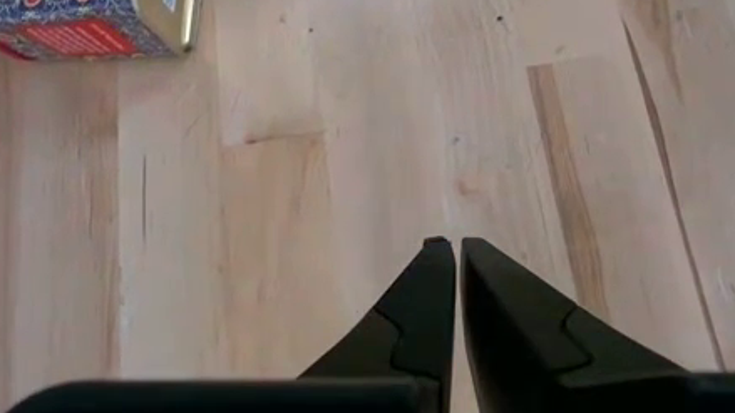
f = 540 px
Q1. If I'm looking through this camera, how far away is the spot at pixel x=719, y=163?
[A] 0.133 m
[B] 0.199 m
A1. [B]

Q2. camera to the spot at pixel x=610, y=141 distance pls
[A] 0.113 m
[B] 0.208 m
[C] 0.382 m
A2. [B]

Q3. The spot at pixel x=62, y=372 is how far from the camera?
[A] 0.472 m
[B] 0.227 m
A3. [B]

Q4. In terms of distance to the camera, which is greater: the spot at pixel x=340, y=122 or the spot at pixel x=511, y=316?
[A] the spot at pixel x=340, y=122
[B] the spot at pixel x=511, y=316
A4. [A]

Q5. Camera-to-spot at pixel x=357, y=367 range?
[A] 0.031 m
[B] 0.127 m
[C] 0.062 m
A5. [C]

